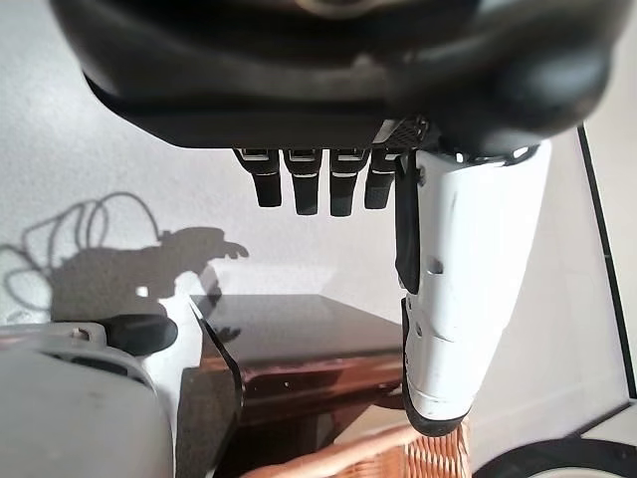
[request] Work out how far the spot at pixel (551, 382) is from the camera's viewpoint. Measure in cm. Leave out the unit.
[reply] 96.8
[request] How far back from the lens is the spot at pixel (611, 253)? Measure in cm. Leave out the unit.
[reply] 118.4
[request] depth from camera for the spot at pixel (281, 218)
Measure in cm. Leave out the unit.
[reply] 63.7
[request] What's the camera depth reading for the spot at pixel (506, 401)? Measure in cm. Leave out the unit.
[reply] 86.1
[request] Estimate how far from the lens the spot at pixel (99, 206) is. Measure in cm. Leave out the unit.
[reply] 50.0
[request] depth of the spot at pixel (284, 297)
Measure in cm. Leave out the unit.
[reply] 61.5
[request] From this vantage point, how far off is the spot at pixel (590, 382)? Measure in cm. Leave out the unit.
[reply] 106.8
